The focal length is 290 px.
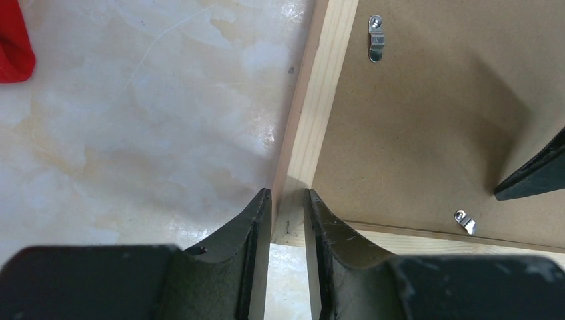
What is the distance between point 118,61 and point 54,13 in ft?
0.098

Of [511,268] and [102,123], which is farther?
[102,123]

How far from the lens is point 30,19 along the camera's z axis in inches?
4.78

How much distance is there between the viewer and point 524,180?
0.567 feet

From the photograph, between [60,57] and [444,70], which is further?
[444,70]

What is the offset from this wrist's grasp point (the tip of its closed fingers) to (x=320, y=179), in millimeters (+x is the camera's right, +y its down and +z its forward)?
(19, -8, 14)

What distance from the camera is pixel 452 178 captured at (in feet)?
0.606

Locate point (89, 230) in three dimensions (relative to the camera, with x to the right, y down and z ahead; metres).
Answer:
(-0.101, 0.036, 0.145)

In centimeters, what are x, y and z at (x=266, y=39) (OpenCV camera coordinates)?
(-1.0, -6.2, 14.7)

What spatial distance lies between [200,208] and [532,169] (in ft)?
0.636

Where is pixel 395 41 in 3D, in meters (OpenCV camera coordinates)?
(0.060, -0.065, 0.158)

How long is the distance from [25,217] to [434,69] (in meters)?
0.228

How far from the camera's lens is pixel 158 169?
14.7 cm

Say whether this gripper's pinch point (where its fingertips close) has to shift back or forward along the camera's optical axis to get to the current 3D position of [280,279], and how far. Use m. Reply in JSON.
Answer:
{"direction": "forward", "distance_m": 0.030}

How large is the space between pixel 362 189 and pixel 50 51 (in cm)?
16.9

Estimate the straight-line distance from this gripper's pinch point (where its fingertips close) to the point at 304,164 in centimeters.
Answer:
1.9

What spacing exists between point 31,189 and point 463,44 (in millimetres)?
241

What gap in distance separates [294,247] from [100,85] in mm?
135

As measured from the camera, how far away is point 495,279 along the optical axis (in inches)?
1.23

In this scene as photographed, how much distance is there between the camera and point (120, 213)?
14.7 centimetres

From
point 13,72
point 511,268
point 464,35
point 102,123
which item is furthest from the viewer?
point 464,35

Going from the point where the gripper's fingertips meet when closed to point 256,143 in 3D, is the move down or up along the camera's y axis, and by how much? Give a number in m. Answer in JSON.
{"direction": "up", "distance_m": 0.029}

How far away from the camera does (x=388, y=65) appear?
15.9 centimetres

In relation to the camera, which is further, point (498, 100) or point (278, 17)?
point (498, 100)

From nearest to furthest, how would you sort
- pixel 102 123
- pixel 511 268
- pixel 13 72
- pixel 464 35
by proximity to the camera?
pixel 511 268 → pixel 13 72 → pixel 102 123 → pixel 464 35

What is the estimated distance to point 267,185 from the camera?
0.164 metres

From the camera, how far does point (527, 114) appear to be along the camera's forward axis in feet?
0.619
